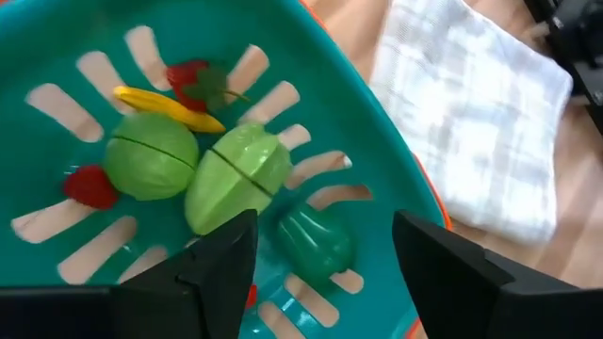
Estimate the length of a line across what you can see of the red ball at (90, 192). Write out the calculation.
Actual size ~ 2.7 cm
Edge pixels: (75, 169), (102, 209)
Size in the image = sqrt((102 - 75)**2 + (209 - 169)**2) = 48 px
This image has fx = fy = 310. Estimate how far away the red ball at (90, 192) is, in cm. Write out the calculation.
Distance from the camera = focal length * actual size / size in the image = 310 * 2.7 / 48 = 17.4 cm
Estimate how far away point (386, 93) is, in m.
0.250
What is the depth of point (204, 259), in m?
0.068
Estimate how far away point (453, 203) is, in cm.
27.2
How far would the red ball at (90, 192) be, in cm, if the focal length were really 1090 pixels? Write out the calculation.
Distance from the camera = focal length * actual size / size in the image = 1090 * 2.7 / 48 = 61.3 cm
